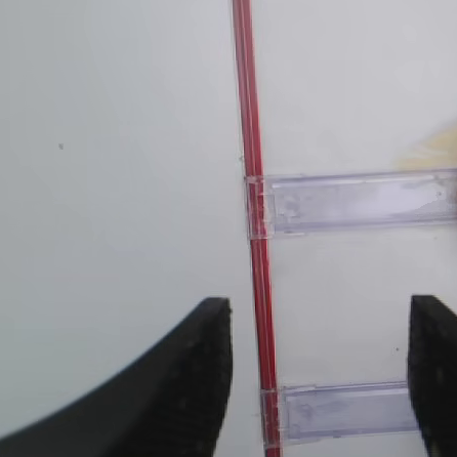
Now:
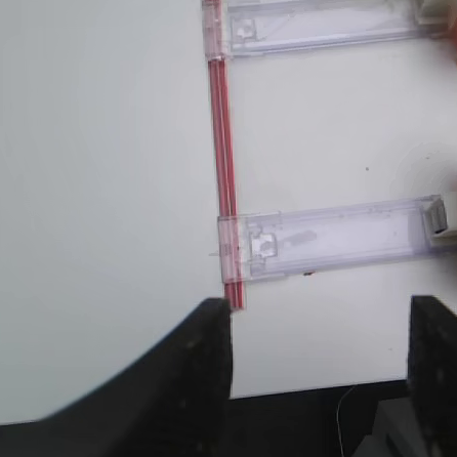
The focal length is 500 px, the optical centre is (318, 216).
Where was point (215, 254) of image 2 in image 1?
[257, 415]
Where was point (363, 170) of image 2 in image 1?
[394, 351]
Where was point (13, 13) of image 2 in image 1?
[41, 170]
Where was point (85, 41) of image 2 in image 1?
[123, 207]
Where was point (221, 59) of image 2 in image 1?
[263, 238]
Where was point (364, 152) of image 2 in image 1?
[396, 334]
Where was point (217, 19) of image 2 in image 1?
[260, 196]
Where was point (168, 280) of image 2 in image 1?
hidden
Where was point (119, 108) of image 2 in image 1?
[163, 279]
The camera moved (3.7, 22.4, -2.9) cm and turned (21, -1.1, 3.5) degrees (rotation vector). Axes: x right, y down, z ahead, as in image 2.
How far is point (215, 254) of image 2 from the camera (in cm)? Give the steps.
Same point in image 1: (257, 415)
Lens distortion: small
Without the rotation = (257, 415) rotated by (-21, 1.1, -3.5) degrees = (274, 681)
Parallax in y = 681 − 254 = 427 px
Pixels from centre = 681 − 216 = 465 px
Depth = (focal length × move down − pixels from centre × move ahead) ÷ parallax = (500 × 22.4 − 465 × (-2.9)) ÷ 427 = (11200 − (-1348.5)) ÷ 427 = 12548.5 ÷ 427 = 29.4 cm
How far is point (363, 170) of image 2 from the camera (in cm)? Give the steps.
Same point in image 1: (394, 351)
Lens distortion: small
Without the rotation = (394, 351) rotated by (-21, 1.1, -3.5) degrees = (436, 575)
Parallax in y = 575 − 170 = 405 px
Pixels from centre = 575 − 216 = 359 px
Depth = (focal length × move down − pixels from centre × move ahead) ÷ parallax = (500 × 22.4 − 359 × (-2.9)) ÷ 405 = (11200 − (-1041.1)) ÷ 405 = 12241.1 ÷ 405 = 30.2 cm
